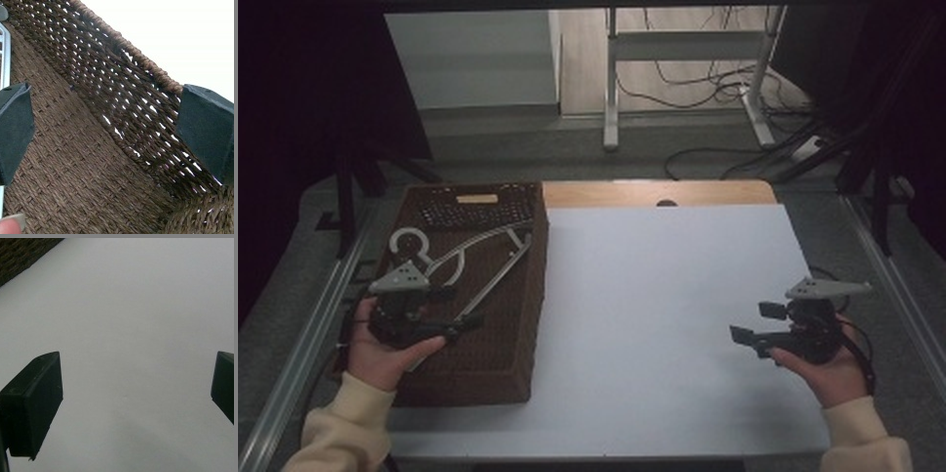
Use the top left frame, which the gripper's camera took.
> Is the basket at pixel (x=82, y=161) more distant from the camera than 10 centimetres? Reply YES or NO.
YES.
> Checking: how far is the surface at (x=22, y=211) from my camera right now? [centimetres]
18.8 centimetres or so.
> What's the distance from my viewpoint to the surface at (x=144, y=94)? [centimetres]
It's about 18.5 centimetres away.
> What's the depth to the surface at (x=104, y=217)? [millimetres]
Somewhere near 207 millimetres.
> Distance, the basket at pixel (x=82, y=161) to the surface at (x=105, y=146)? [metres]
It's about 0.033 metres.
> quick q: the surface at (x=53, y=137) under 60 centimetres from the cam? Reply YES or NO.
YES.
